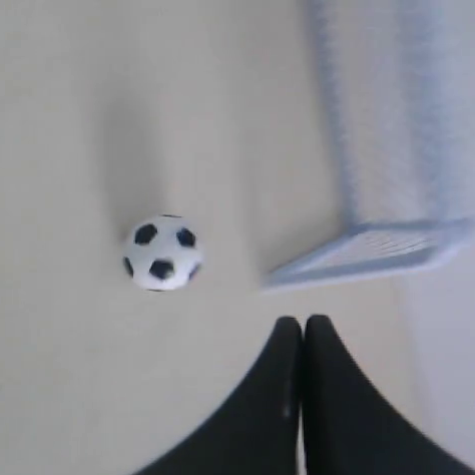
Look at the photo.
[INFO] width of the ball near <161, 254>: 0.038 m
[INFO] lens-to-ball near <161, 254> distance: 0.243 m
